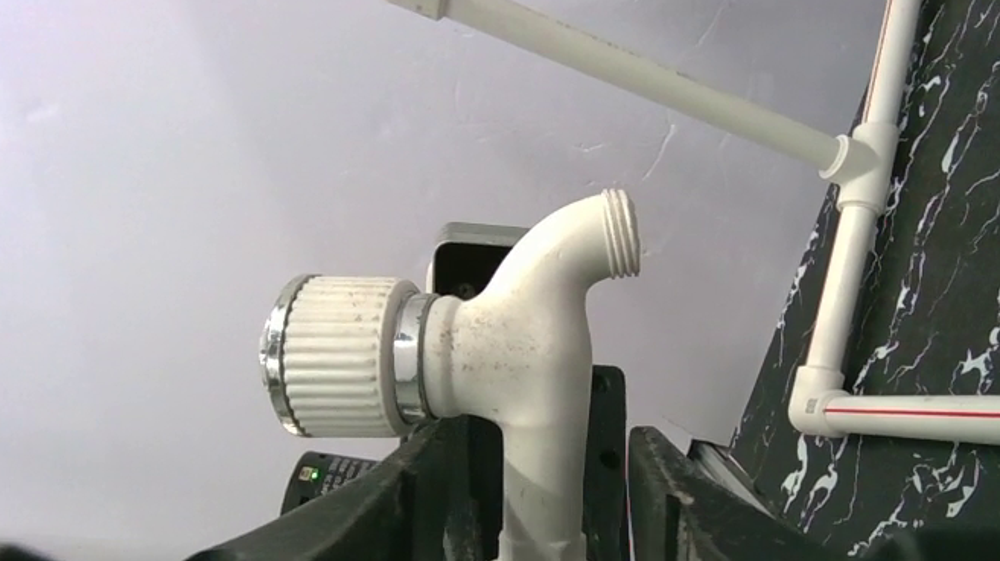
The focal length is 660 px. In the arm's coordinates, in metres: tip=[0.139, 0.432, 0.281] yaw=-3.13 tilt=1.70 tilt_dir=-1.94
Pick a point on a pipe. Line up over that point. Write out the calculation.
Pipe: at (506, 341)
Spot straight below the gripper: (537, 442)
Gap right in the picture ≈ 0.022 m (measured in the arm's xy plane; from this camera angle, the point appears left of the landing spot)
Gap up in the picture ≈ -0.001 m
Picture right, in the arm's axes = (cos(yaw), sin(yaw)) = (cos(-3.13), sin(-3.13)) = (-1.000, -0.012)
Picture up, in the arm's axes = (-sin(yaw), cos(yaw)) = (0.012, -1.000)
Move = gap right × picture right + gap up × picture up = 0.022 × (-1.000, -0.012) + (-0.001) × (0.012, -1.000) = (-0.022, 0.001) m
New position = tip + move = (0.139, 0.432) + (-0.022, 0.001) = (0.117, 0.433) m
Length of the move = √((-0.022)² + 0.001²) = 0.022 m
Already lined up (within 0.02 m)? 0.022 ≥ 0.02, so no
